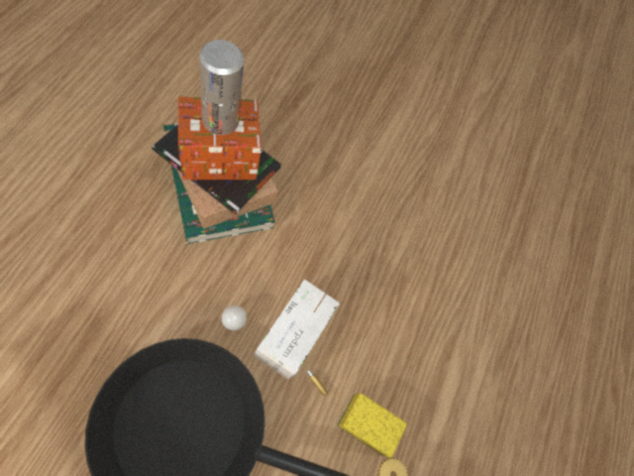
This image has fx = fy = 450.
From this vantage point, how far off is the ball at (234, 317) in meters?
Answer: ~0.707 m
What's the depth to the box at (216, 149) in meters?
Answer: ~0.657 m
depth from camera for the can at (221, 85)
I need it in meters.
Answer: ~0.558 m
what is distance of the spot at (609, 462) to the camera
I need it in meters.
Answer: ~0.787 m
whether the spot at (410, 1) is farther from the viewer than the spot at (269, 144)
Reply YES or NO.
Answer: YES
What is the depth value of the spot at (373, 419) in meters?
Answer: ~0.694 m
